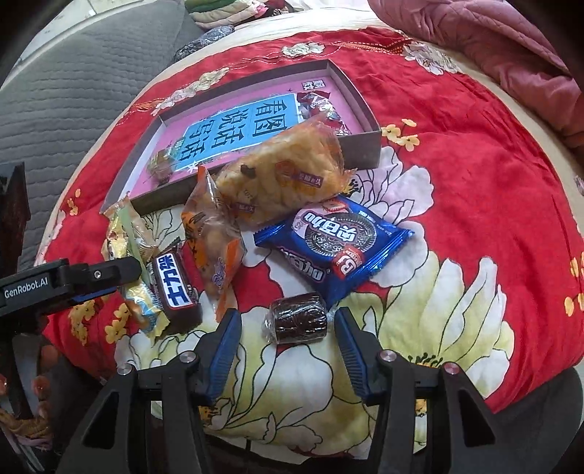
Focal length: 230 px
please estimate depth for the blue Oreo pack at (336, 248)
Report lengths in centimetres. 12.2
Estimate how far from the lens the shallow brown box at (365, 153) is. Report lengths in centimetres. 15.3
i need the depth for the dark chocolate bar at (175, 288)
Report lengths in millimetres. 142
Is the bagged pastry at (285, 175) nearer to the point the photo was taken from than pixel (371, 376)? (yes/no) no
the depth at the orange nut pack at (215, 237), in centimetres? 12.6
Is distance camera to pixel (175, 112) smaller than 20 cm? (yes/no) no
